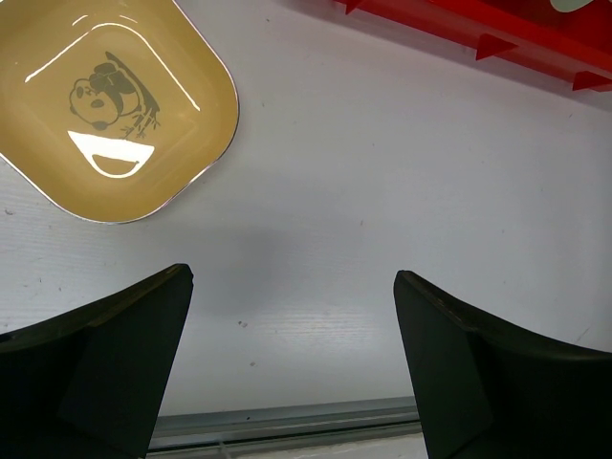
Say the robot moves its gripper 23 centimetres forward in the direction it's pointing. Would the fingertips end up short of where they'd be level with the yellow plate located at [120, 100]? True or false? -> false
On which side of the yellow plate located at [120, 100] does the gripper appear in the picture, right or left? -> right
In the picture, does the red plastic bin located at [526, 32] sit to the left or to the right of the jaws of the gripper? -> right
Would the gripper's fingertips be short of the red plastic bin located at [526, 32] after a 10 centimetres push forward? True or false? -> true
